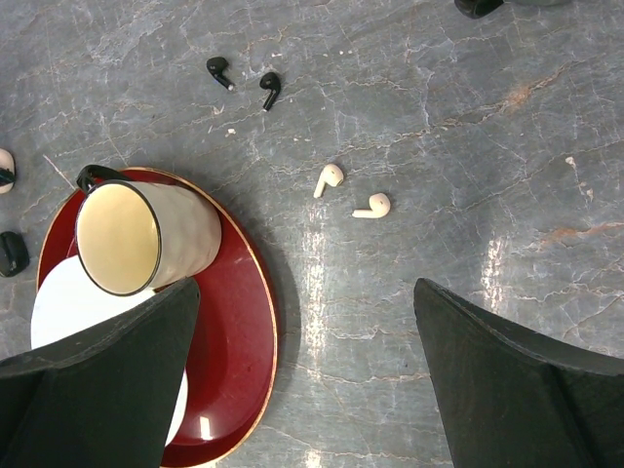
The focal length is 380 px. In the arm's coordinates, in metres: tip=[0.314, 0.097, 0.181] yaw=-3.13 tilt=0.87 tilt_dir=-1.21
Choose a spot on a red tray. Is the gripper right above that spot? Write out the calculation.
Red tray: at (232, 355)
Spot straight below the gripper: (385, 248)
Offset right in the image ≈ -0.143 m
Offset up in the image ≈ -0.106 m
Image right, in the arm's axes = (cos(yaw), sin(yaw)) = (cos(-3.13), sin(-3.13)) = (-1.000, -0.012)
Image up, in the arm's axes = (-sin(yaw), cos(yaw)) = (0.012, -1.000)
Move = offset right × image right + offset up × image up = -0.143 × (-1.000, -0.012) + (-0.106) × (0.012, -1.000) = (0.142, 0.108) m
Goal = tip + move = (0.314, 0.097) + (0.142, 0.108) = (0.456, 0.205) m
Distance to move = √(0.142² + 0.108²) = 0.178 m
Lined up (within 0.02 m)? 0.178 ≥ 0.02, so no
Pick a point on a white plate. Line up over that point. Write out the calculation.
White plate: at (70, 304)
Spot straight below the gripper: (385, 248)
Offset right in the image ≈ -0.323 m
Offset up in the image ≈ -0.067 m
Image right, in the arm's axes = (cos(yaw), sin(yaw)) = (cos(-3.13), sin(-3.13)) = (-1.000, -0.012)
Image up, in the arm's axes = (-sin(yaw), cos(yaw)) = (0.012, -1.000)
Move = offset right × image right + offset up × image up = -0.323 × (-1.000, -0.012) + (-0.067) × (0.012, -1.000) = (0.322, 0.071) m
Goal = tip + move = (0.314, 0.097) + (0.322, 0.071) = (0.636, 0.168) m
Distance to move = √(0.322² + 0.071²) = 0.330 m
Lined up before the move (within 0.02 m)? 0.330 ≥ 0.02, so no
